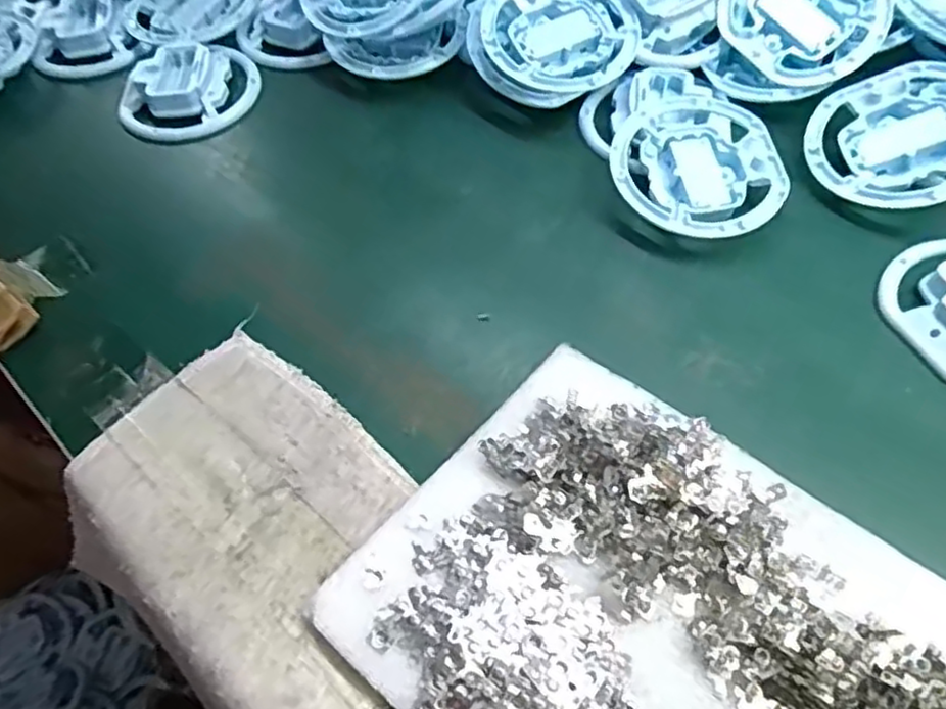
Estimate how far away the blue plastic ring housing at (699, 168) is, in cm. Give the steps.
Endpoints: (608, 168), (785, 168)
Physical size ≈ 10.9 cm
Apparent size = 785 − 608 = 177 px
Focal length ≈ 710 px
Distance from the camera = focal length × physical size ÷ apparent size = 710 × 10.9 ÷ 177 = 43.7 cm
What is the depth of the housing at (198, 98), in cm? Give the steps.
Endpoints: (122, 92), (260, 92)
Physical size ≈ 10.0 cm
Apparent size = 260 − 122 = 138 px
Distance from the camera = focal length × physical size ÷ apparent size = 710 × 10.0 ÷ 138 = 51.4 cm
